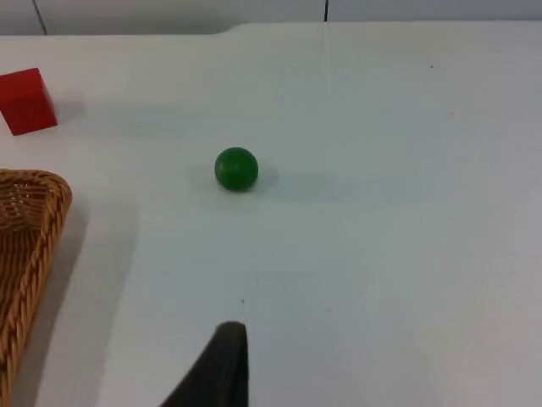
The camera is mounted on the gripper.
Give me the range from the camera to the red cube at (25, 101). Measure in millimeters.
558 mm
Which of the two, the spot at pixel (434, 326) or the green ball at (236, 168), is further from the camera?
the green ball at (236, 168)
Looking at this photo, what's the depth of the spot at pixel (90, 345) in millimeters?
417 mm
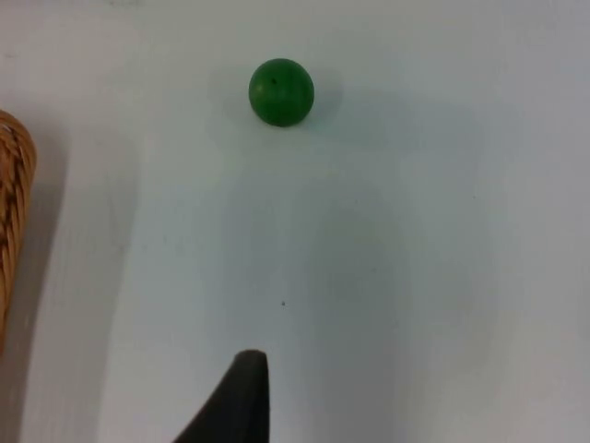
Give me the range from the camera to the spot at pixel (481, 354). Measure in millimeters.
355 mm
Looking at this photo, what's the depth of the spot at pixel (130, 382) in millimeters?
347 mm
